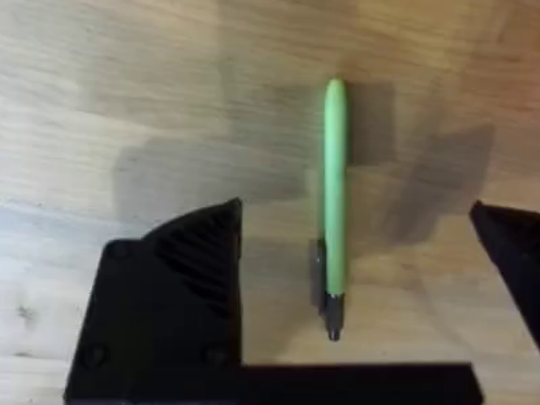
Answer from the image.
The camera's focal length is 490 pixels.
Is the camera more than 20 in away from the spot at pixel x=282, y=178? nope
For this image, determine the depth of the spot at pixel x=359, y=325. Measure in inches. About 11.6 in.
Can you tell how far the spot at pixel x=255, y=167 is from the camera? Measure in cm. About 23.7 cm from the camera.
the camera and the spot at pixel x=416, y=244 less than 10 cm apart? nope
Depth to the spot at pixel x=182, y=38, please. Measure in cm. The camera is 20.5 cm from the spot at pixel x=182, y=38.
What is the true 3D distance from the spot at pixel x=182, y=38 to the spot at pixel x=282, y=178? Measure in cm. The distance is about 8.0 cm.
